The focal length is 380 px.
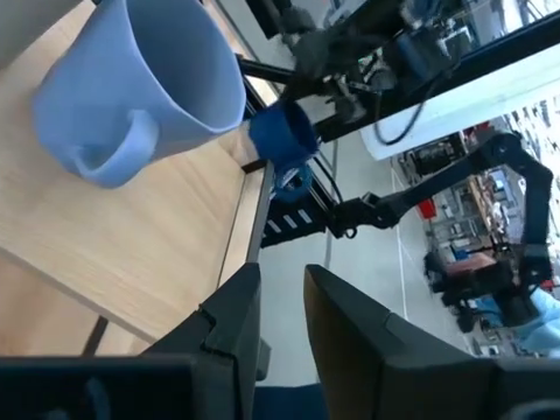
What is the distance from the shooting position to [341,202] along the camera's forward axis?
3.041ft

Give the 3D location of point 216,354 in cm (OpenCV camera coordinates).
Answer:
(-1.0, 2.2, 5.7)

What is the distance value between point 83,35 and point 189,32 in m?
0.066

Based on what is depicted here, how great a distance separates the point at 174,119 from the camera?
0.172 metres

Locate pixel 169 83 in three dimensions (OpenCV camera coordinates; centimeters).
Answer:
(-7.0, -8.1, 23.6)

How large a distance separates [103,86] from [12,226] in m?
0.087

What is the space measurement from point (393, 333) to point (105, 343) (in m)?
0.384

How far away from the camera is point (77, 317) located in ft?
1.169

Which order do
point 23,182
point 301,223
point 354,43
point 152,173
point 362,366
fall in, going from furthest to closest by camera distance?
point 301,223, point 354,43, point 152,173, point 23,182, point 362,366

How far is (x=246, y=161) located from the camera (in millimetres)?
411

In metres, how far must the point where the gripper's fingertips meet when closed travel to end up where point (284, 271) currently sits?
2.095

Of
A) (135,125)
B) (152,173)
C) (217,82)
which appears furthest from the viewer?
(152,173)

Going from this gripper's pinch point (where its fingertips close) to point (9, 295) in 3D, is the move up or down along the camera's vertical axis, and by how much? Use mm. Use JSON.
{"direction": "down", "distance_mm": 55}

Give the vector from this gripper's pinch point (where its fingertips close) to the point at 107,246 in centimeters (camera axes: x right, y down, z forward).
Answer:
(-10.9, 0.3, 11.8)

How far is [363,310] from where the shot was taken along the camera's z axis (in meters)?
0.076

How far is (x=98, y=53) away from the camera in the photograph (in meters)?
0.165

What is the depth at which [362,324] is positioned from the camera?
0.070 meters

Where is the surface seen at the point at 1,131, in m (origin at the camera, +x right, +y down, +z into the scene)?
(-0.150, -0.043, 0.191)

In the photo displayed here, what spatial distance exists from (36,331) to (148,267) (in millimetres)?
161

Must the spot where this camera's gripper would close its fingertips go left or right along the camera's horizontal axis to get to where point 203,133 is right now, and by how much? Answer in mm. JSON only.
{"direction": "left", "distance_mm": 39}

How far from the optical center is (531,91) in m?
3.347

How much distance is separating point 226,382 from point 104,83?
0.548 feet

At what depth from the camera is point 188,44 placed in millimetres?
225

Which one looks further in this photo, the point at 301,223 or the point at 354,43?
the point at 301,223

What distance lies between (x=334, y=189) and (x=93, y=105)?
82.2 cm

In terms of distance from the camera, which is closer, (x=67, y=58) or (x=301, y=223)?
(x=67, y=58)

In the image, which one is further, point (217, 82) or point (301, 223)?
point (301, 223)
